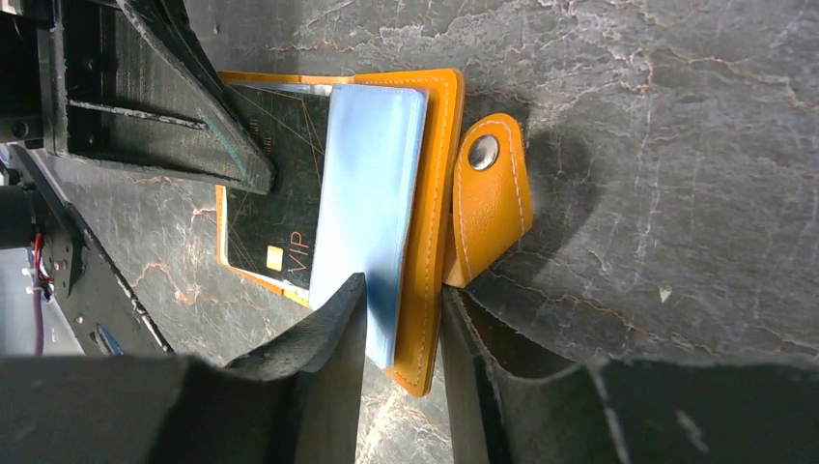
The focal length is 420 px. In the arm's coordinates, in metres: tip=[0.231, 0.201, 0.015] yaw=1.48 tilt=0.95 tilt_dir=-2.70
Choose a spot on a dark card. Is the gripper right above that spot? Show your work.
Dark card: pixel (271, 221)
Going straight down, the gripper lands at: (402, 280)
Offset right in the picture ≈ -0.073 m
Offset up in the picture ≈ 0.017 m
Picture right, in the arm's axes = (cos(yaw), sin(yaw)) = (cos(1.48), sin(1.48)) = (0.091, 0.996)
Picture up, in the arm's axes = (-sin(yaw), cos(yaw)) = (-0.996, 0.091)
Move = offset right × picture right + offset up × picture up = -0.073 × (0.091, 0.996) + 0.017 × (-0.996, 0.091) = (-0.024, -0.071) m
Goal = tip + move = (0.231, 0.201) + (-0.024, -0.071) = (0.207, 0.130) m
Length of the move = √((-0.024)² + (-0.071)²) = 0.075 m
Lined up (within 0.02 m)? 0.075 ≥ 0.02, so no
